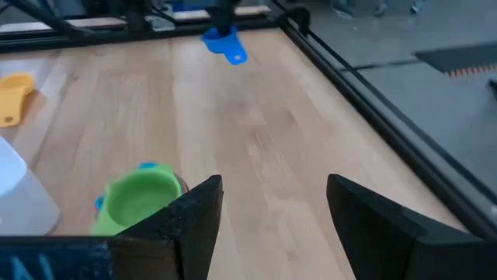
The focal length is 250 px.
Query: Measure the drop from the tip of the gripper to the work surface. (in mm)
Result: Roughly 175 mm.
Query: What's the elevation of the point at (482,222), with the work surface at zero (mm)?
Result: Roughly 19 mm.
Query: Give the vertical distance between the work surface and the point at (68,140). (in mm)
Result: Roughly 0 mm.
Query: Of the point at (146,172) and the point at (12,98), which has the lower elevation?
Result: The point at (12,98).
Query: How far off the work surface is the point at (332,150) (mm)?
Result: Roughly 0 mm.
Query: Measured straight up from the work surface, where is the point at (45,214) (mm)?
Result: Roughly 25 mm.
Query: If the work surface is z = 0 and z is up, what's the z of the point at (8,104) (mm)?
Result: Roughly 15 mm.
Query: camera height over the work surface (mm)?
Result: Roughly 265 mm.
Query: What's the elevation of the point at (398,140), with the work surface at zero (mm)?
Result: Roughly 17 mm.
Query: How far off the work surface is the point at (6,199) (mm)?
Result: Roughly 74 mm.
